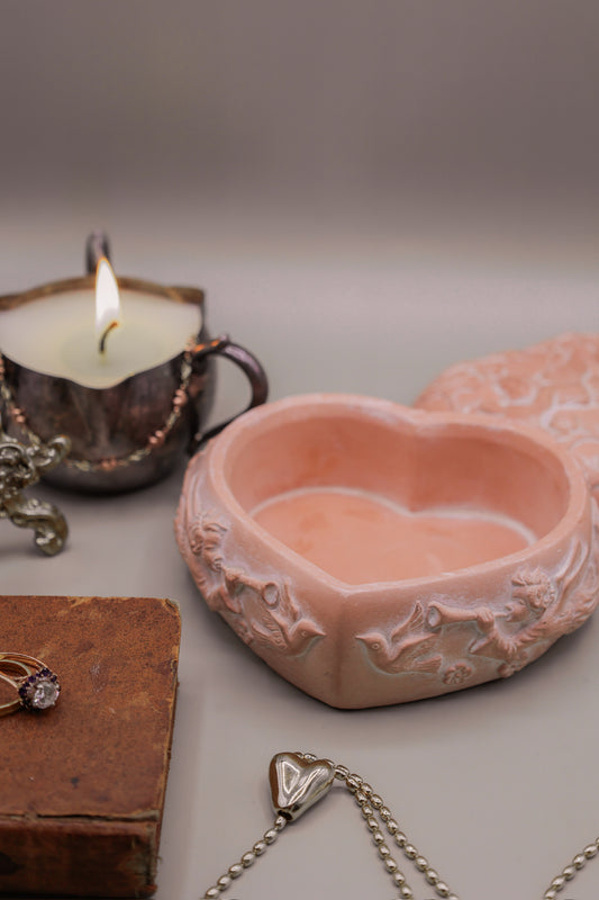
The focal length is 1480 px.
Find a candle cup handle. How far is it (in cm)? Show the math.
Pixel: (247, 370)
Edge pixels: (193, 452), (238, 344)
Size in pixels = sqrt((238 - 193)^2 + (452 - 344)^2) = 117 px
Real size ≈ 3.3 cm
Distance = focal length * real size / size in pixels = 1480 * 3.3 / 117 = 41.7 cm
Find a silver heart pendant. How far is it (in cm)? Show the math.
Pixel: (298, 783)
Edge pixels: (272, 803), (326, 761)
Size in pixels = sqrt((326 - 272)^2 + (803 - 761)^2) = 68 px
Real size ≈ 1.6 cm
Distance = focal length * real size / size in pixels = 1480 * 1.6 / 68 = 34.8 cm
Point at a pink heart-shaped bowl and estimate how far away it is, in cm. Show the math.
Pixel: (388, 546)
Edge pixels: (175, 522), (597, 573)
Size in pixels = sqrt((597 - 175)^2 + (573 - 522)^2) = 425 px
Real size ≈ 11.2 cm
Distance = focal length * real size / size in pixels = 1480 * 11.2 / 425 = 39.0 cm
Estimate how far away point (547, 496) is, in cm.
39.9
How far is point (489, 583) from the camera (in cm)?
34.9
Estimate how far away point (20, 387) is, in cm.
40.7
